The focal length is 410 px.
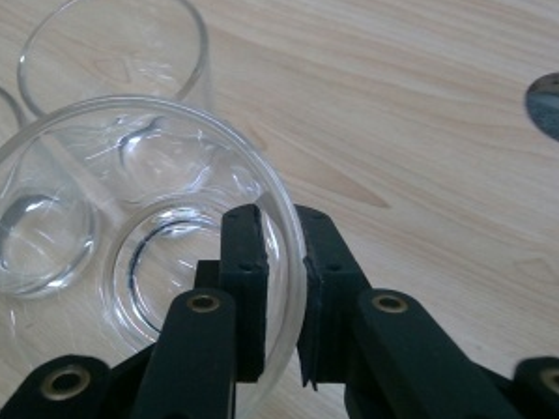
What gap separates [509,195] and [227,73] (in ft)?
0.557

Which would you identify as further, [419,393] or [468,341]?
[468,341]

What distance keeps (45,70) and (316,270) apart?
0.250 m

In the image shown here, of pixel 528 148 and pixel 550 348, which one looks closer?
pixel 550 348

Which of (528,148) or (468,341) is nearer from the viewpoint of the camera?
(468,341)

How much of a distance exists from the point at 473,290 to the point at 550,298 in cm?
3.3

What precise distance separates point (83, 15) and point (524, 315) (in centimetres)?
31.3

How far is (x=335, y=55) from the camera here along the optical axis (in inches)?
10.02

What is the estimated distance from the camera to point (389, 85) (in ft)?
0.805

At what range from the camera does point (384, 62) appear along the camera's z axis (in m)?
0.252

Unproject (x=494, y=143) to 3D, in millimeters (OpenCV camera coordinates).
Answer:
(114, -36, 230)

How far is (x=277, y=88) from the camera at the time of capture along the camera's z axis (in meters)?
0.245

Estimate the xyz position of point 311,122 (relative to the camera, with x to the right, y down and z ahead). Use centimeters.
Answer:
(1.7, -5.0, 23.5)

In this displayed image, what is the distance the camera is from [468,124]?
0.770ft

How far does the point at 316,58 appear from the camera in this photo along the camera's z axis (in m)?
0.253

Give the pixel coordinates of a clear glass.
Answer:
(114, 260)

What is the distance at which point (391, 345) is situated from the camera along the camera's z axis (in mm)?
62

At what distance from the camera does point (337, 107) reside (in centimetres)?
23.9
